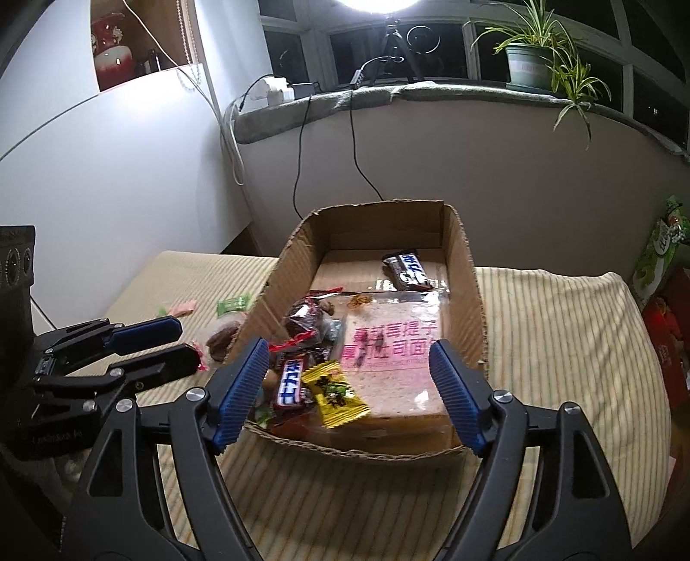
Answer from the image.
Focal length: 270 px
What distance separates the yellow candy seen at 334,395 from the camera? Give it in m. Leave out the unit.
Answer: 0.152
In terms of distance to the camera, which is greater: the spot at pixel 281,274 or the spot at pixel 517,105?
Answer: spot at pixel 517,105
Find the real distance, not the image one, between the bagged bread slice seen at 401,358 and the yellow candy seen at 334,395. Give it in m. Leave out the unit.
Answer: 0.052
